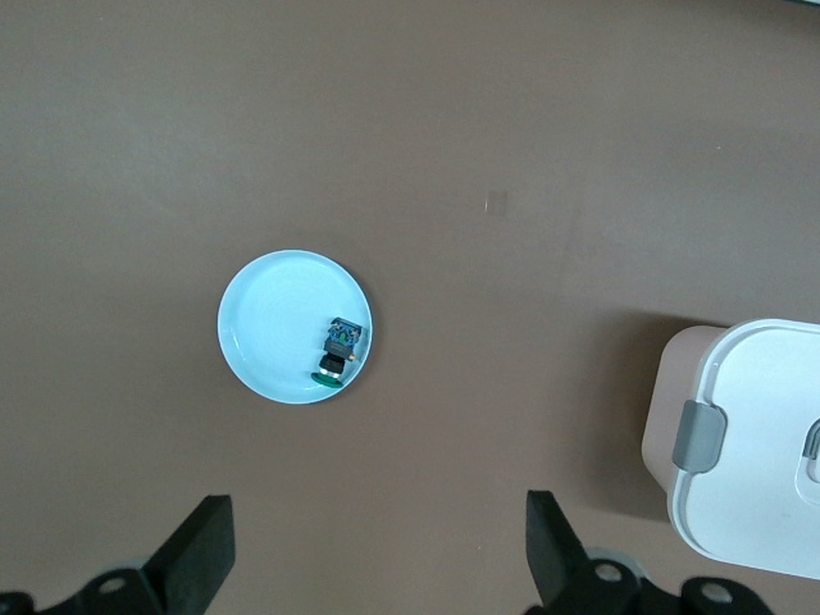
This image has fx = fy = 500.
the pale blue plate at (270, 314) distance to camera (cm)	60.3
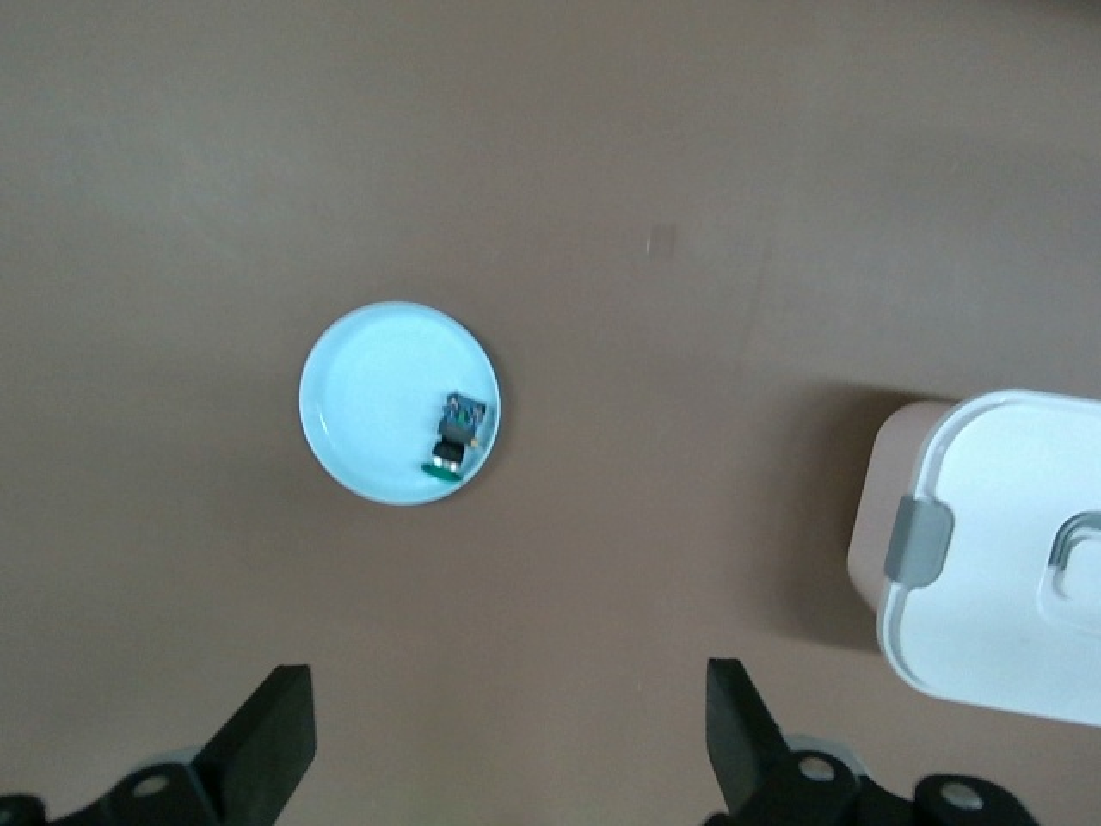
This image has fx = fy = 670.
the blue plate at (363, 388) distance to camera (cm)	62.2
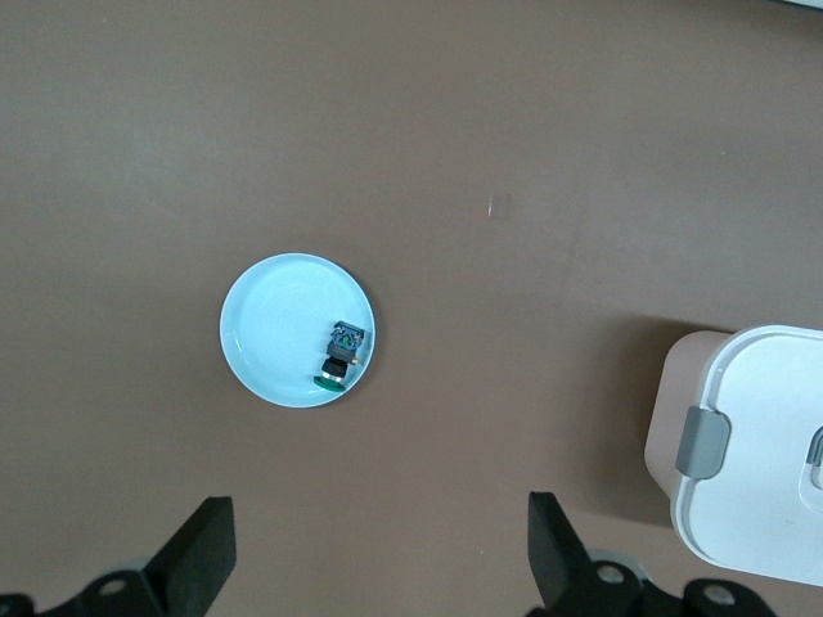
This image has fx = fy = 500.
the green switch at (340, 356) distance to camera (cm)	58.0
